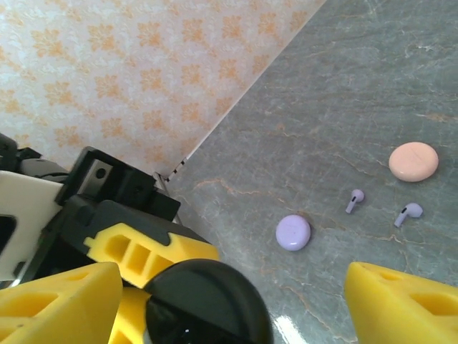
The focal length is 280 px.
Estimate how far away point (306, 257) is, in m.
0.37
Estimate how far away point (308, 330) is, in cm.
32.5
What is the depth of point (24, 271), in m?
0.14
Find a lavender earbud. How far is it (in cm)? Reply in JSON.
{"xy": [412, 209], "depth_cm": 30.5}
